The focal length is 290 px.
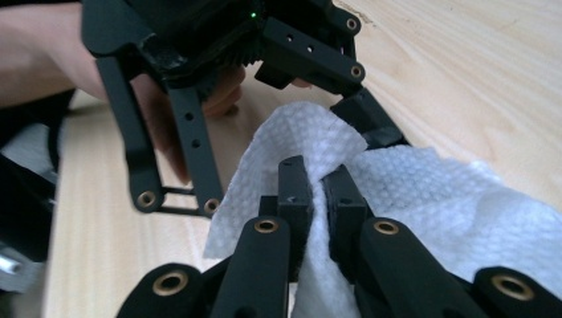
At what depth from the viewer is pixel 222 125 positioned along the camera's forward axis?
20.0cm

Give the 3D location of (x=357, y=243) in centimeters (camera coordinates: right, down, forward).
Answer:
(1.8, 2.0, 6.9)

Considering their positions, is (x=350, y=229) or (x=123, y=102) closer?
(x=350, y=229)

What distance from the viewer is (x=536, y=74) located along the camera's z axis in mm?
167

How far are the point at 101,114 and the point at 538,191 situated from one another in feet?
0.963

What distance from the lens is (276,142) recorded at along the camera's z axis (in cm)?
9.2

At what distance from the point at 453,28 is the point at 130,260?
0.260 metres

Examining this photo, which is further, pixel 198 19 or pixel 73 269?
pixel 73 269

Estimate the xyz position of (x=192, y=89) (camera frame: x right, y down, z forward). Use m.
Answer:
(-0.033, -0.026, 0.108)

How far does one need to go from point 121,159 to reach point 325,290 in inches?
7.30

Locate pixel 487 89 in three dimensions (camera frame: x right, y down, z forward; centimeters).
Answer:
(12.2, -4.1, 16.8)

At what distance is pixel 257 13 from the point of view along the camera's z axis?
114mm

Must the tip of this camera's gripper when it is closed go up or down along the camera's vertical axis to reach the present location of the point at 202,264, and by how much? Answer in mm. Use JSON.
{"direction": "down", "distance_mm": 44}

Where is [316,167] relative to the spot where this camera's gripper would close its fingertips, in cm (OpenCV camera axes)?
(0.2, -0.4, -2.3)

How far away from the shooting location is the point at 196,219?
159mm

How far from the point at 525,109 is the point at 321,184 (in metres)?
0.142

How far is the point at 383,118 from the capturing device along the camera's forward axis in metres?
0.132

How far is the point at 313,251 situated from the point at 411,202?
0.137 ft

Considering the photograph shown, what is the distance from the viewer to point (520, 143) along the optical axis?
0.472 ft

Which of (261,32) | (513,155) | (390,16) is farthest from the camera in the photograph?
(390,16)

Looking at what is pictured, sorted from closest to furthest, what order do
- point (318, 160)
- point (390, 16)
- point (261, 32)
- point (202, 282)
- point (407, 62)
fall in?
point (202, 282), point (318, 160), point (261, 32), point (407, 62), point (390, 16)

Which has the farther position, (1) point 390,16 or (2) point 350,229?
(1) point 390,16

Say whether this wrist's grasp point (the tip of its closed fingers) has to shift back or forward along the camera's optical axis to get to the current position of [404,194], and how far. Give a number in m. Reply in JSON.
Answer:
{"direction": "back", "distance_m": 0.019}

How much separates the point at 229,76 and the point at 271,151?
79 millimetres

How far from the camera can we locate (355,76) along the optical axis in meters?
0.130

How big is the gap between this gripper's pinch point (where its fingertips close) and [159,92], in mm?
68

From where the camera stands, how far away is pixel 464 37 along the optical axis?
0.654ft
